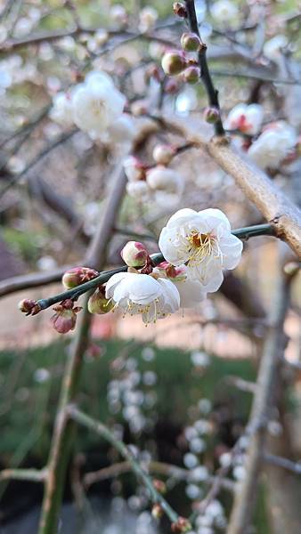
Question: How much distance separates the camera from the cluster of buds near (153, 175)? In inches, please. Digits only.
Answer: 12.3

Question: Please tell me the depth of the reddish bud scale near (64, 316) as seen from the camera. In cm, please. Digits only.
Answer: 20.5

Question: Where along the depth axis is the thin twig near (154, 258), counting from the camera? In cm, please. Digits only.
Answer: 20.8

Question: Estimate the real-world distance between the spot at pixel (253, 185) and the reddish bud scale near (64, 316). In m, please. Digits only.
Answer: 0.066

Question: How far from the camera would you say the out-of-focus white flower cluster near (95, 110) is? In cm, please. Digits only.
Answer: 33.0

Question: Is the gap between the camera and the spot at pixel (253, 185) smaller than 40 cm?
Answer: Yes

